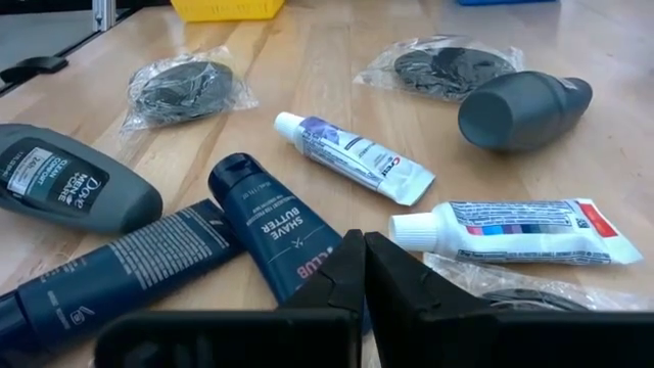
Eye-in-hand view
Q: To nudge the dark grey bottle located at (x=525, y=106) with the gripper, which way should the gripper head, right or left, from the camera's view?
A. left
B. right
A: B
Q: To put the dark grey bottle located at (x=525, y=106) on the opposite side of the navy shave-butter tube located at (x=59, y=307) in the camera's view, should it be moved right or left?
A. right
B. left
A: B
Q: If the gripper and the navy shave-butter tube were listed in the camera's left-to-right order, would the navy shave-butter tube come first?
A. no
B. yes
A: B
